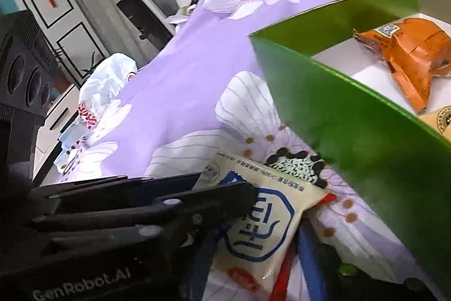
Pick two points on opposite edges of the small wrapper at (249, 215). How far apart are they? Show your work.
Physical size ≈ 6.2 cm
Edges: (226, 273), (269, 167)
Apparent size = √((269 - 226)² + (273 - 167)²) = 114 px
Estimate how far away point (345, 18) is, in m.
0.136
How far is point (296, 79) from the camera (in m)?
0.104
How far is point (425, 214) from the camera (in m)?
0.064
